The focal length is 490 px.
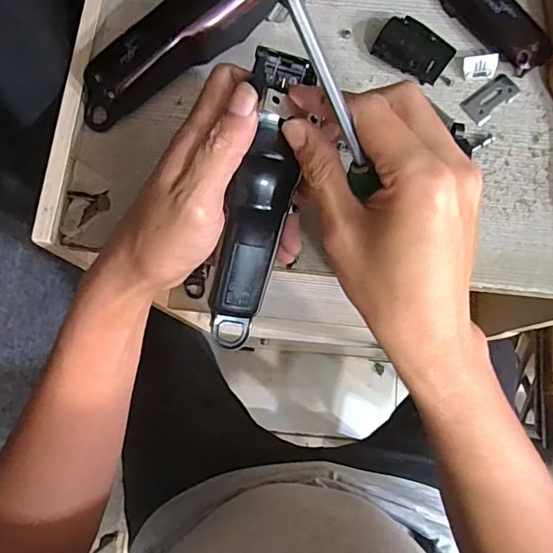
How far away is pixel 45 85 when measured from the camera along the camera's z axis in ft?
1.16

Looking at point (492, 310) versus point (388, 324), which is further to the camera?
point (492, 310)

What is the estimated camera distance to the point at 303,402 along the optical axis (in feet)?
3.78

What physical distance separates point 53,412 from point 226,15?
0.28m

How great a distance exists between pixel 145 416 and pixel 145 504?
10.9 centimetres

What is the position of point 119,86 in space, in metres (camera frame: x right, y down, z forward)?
(-0.102, -0.123, 0.326)

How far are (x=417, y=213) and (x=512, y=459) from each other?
0.16m

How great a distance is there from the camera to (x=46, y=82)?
352mm

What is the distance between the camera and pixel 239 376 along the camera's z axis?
117.2cm

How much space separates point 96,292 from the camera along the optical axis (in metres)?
0.29

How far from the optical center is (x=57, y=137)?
342mm

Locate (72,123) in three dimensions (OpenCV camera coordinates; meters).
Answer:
(-0.141, -0.106, 0.347)

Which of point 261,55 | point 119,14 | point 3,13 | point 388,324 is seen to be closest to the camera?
point 388,324

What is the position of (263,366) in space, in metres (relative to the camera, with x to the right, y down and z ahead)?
(-0.029, 0.214, 1.171)

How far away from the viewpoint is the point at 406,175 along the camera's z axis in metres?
0.21

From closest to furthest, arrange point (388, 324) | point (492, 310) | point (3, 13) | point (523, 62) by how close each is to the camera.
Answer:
point (388, 324) < point (3, 13) < point (523, 62) < point (492, 310)

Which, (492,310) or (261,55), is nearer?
(261,55)

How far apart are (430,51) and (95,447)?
35.5 centimetres

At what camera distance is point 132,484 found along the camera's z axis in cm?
63.9

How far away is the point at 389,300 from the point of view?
0.772 feet

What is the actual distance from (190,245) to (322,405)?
968 mm

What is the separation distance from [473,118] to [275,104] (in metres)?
0.16

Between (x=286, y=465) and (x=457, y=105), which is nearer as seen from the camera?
(x=457, y=105)
